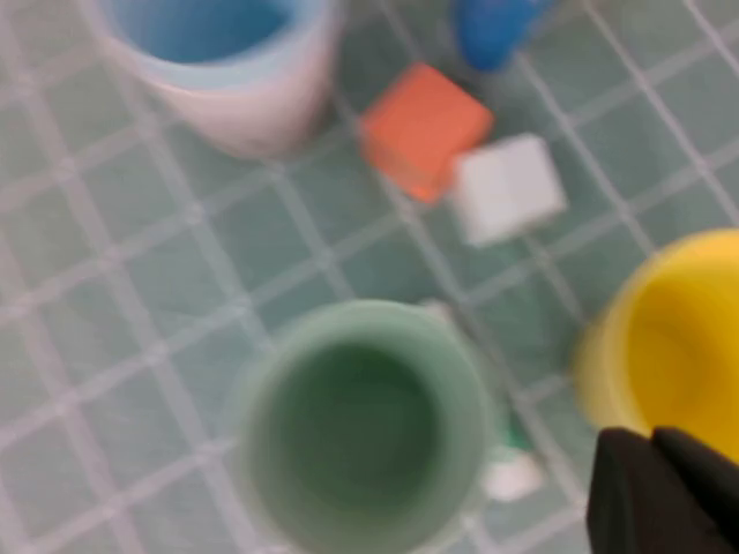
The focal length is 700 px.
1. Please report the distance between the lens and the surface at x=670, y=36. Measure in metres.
0.33 metres.
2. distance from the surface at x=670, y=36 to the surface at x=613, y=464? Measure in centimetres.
29 centimetres.
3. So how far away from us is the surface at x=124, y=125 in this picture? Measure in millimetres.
318 millimetres.
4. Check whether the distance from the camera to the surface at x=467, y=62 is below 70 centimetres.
Yes.
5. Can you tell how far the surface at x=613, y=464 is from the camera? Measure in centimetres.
10 centimetres.
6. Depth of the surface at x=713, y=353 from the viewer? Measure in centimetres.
29 centimetres.
